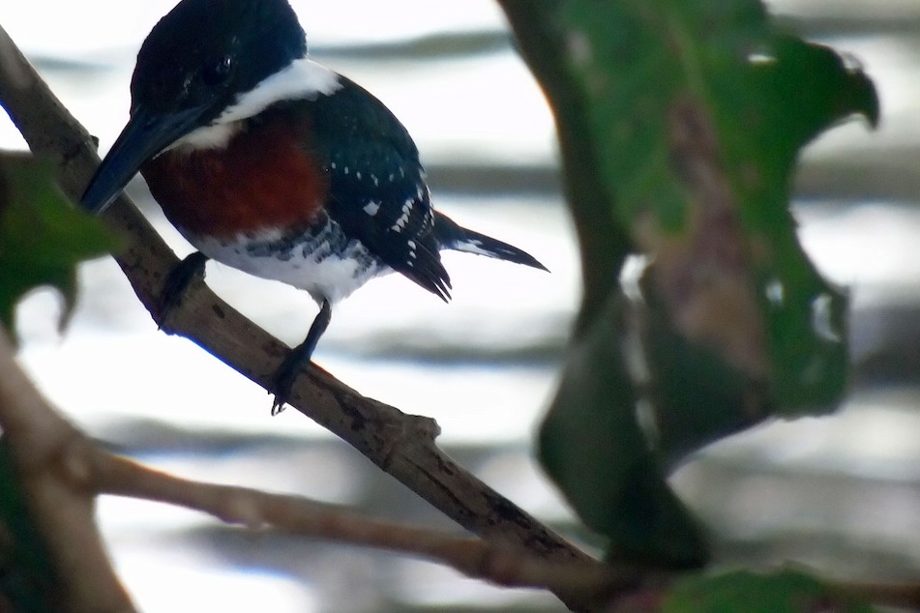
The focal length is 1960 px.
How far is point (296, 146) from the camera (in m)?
0.559
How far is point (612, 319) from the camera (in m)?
0.330
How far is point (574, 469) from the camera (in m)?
0.324
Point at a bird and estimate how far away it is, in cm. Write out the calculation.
Location: (275, 160)
Edges: (146, 39), (445, 300)
Apparent size = √((445 - 146)² + (300 - 39)²) = 397 px
Real size ≈ 11.3 cm
Distance from the camera = focal length × real size / apparent size = 1960 × 11.3 / 397 = 55.8 cm
